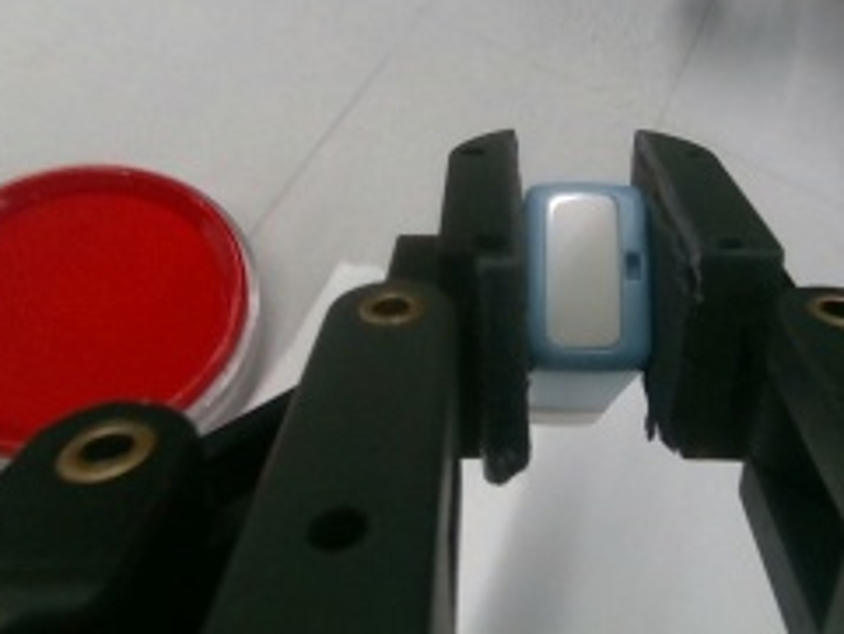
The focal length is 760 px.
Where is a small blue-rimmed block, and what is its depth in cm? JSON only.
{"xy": [586, 218], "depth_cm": 10.3}
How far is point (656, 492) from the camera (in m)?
0.20
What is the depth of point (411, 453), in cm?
6.1
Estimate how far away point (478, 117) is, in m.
0.25
